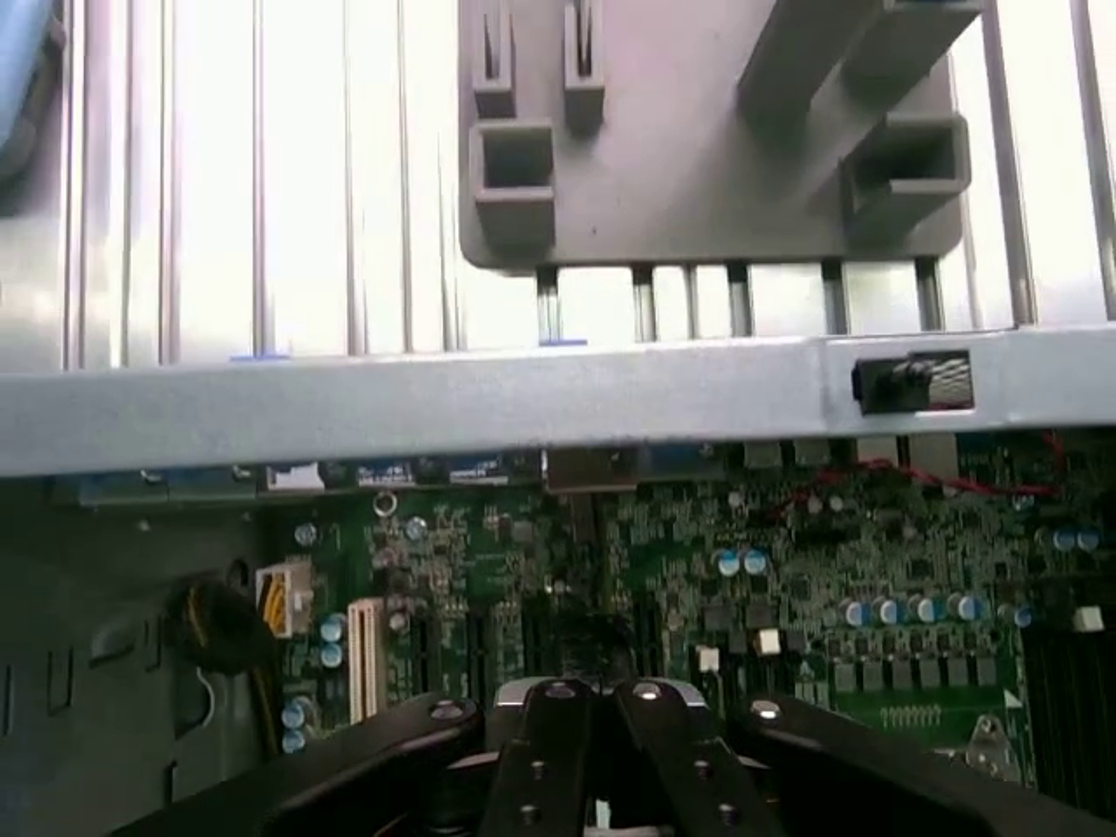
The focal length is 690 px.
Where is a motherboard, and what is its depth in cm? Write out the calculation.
Location: (869, 588)
Edges: (260, 573), (1090, 610)
Apparent size = √((1090 − 260)² + (610 − 573)²) = 831 px
Actual size ≈ 28.6 cm
Depth = focal length × actual size ÷ apparent size = 690 × 28.6 ÷ 831 = 23.7 cm
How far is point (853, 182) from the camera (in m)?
0.275
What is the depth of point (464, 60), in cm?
28.7
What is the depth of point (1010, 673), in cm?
25.1
